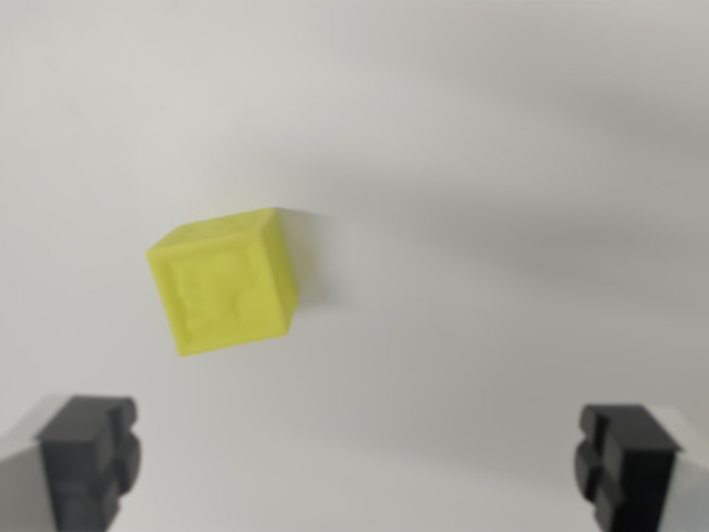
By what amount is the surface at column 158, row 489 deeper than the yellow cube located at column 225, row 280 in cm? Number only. 8.5
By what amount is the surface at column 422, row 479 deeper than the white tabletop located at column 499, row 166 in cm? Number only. 5.0
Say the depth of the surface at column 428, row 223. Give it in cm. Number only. 30.6
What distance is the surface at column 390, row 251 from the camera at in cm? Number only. 31.0
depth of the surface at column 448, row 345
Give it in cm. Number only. 32.6
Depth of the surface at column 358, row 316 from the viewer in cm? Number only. 32.0
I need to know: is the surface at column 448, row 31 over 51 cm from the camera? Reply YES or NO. NO.
